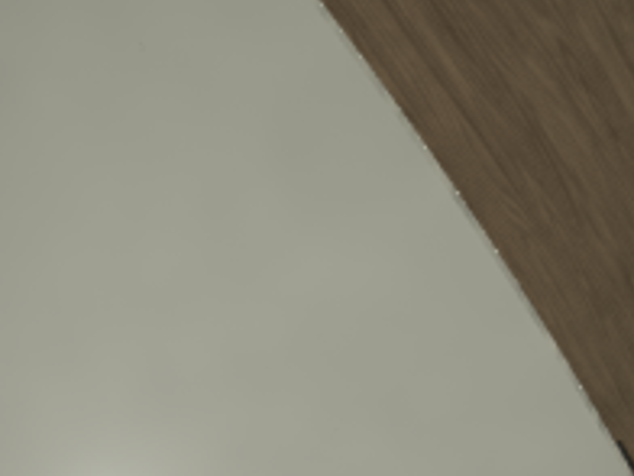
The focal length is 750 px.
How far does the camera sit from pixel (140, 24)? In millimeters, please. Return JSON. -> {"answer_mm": 199}
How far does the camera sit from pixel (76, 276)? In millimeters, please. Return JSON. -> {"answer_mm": 224}
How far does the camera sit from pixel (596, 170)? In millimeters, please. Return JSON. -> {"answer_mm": 1184}
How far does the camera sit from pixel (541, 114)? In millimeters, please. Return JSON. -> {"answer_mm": 1153}
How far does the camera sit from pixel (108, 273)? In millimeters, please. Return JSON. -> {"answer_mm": 224}
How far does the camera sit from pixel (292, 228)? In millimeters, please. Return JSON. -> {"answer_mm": 220}
